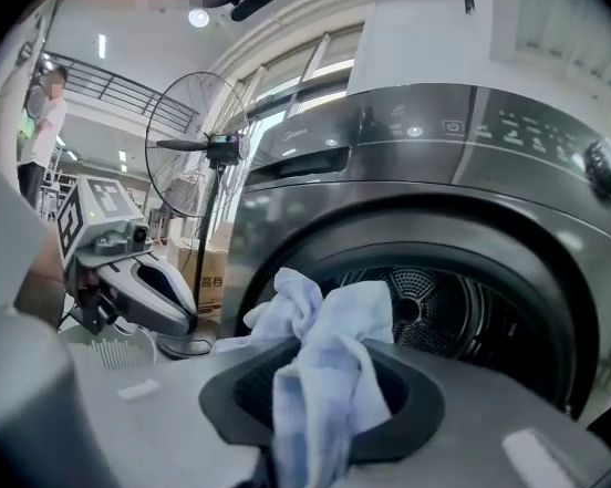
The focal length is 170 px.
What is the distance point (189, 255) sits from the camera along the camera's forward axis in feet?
2.989

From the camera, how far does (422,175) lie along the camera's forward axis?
0.108 m

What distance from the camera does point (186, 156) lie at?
3223mm

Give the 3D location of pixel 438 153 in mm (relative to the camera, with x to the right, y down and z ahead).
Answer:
(102, -74, 101)

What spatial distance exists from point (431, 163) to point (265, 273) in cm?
20.8

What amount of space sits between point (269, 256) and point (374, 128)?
17.9 centimetres

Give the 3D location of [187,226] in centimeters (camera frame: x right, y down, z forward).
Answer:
(-242.9, -39.0, 313.5)

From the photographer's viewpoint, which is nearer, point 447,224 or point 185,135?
point 447,224

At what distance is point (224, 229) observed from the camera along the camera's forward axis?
4.464ft

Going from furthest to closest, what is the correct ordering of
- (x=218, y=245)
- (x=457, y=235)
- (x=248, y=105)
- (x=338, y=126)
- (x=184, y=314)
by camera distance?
(x=248, y=105) → (x=218, y=245) → (x=338, y=126) → (x=184, y=314) → (x=457, y=235)

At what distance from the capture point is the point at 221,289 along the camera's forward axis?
3.631 feet

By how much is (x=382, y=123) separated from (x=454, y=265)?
14.3 cm

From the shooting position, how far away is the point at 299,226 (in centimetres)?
17.8

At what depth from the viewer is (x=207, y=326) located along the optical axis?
869 millimetres

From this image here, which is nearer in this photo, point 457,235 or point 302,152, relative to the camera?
point 457,235

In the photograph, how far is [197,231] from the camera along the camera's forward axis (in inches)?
109.22

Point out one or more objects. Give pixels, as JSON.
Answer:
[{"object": "drum", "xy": [432, 303]}]

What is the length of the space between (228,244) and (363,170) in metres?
1.303
